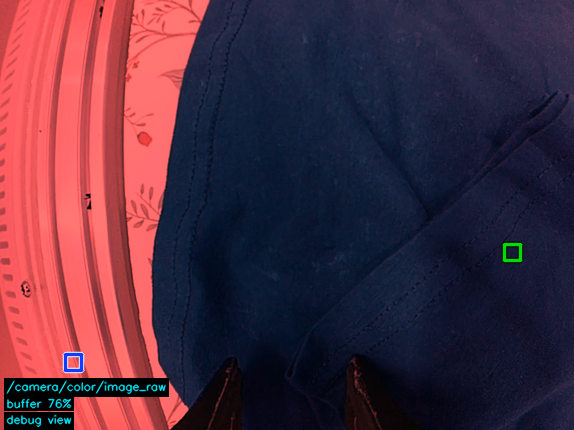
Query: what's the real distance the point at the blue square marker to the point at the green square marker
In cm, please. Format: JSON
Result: {"value_cm": 21.3}
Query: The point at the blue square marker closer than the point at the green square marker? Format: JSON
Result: {"value": false}
